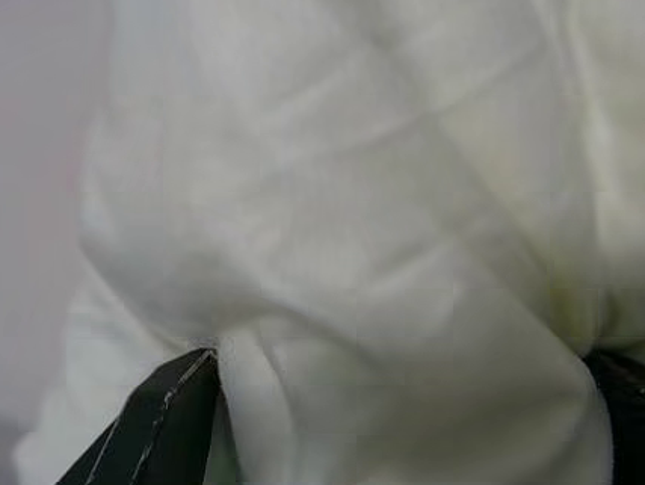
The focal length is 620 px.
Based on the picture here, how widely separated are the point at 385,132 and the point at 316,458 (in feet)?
0.153

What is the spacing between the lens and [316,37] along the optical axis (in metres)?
0.082

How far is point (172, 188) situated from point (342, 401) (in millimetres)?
39

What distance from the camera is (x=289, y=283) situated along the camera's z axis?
82 millimetres

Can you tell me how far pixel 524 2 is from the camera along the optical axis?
8.5cm

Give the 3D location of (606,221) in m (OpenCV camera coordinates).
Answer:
(0.040, -0.003, 0.083)

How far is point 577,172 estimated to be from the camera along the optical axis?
84 millimetres

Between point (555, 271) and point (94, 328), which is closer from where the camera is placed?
point (555, 271)

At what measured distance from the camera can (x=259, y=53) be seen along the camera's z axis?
84mm

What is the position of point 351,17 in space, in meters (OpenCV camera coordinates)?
(0.004, -0.030, 0.083)

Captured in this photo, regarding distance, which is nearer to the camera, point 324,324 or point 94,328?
point 324,324

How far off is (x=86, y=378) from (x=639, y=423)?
0.345ft

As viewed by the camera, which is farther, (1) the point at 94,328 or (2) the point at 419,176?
(1) the point at 94,328

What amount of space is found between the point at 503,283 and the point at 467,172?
0.015 meters

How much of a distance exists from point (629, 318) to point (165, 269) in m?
0.069

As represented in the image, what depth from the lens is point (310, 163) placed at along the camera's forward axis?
80mm

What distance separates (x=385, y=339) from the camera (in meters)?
0.078

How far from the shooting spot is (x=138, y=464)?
0.244 feet

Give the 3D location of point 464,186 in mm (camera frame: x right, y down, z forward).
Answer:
(19, -7, 80)

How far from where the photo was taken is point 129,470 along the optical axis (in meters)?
0.074
